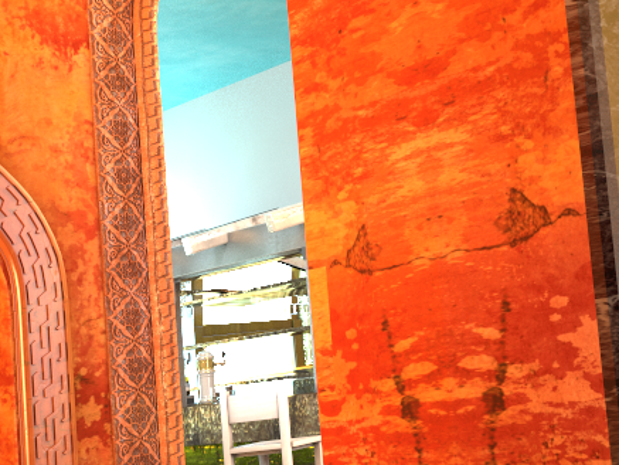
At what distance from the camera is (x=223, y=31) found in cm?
1109

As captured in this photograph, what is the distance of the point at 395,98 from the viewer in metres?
3.24

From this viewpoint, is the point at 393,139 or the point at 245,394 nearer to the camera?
the point at 393,139

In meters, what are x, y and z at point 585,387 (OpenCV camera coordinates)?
(0.62, 0.36, 2.69)

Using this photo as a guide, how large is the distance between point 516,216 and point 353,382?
76 cm

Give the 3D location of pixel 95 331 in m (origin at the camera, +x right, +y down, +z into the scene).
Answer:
(-0.85, 0.41, 5.47)

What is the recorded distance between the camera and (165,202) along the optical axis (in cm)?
563

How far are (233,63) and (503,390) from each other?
9.55 m

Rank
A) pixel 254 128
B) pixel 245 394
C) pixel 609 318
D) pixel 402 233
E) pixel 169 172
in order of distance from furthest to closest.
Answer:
pixel 169 172 → pixel 254 128 → pixel 245 394 → pixel 402 233 → pixel 609 318

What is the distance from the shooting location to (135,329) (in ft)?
18.2

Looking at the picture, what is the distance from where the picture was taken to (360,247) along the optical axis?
11.0 feet

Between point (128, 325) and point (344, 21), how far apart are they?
8.12 feet

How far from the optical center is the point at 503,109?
2912 mm

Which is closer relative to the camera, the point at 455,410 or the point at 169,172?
the point at 455,410

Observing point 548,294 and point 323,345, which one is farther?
point 323,345

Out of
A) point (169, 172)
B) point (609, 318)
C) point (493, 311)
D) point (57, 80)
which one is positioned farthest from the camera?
point (169, 172)

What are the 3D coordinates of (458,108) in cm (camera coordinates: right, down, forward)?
(36, -31, 304)

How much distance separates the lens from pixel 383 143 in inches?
129

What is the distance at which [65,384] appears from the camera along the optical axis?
5.32 meters

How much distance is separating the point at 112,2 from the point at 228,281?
7356mm

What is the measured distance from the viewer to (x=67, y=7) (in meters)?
5.60

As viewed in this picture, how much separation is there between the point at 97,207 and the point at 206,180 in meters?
7.84

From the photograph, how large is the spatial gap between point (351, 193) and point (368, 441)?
0.67m
